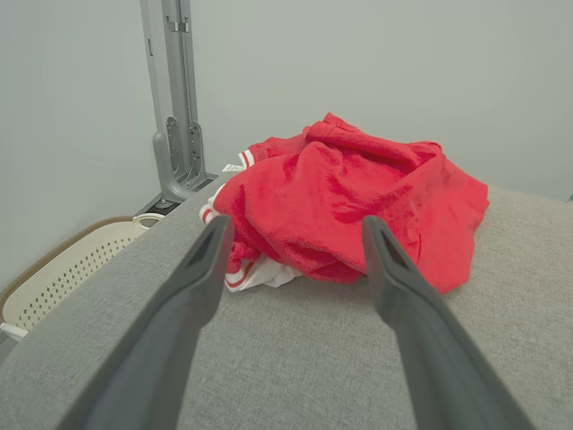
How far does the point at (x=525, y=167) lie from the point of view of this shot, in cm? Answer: about 66.7 cm
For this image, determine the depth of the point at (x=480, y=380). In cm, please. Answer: about 6.1 cm
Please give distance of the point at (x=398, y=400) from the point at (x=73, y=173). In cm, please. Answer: about 61.2 cm
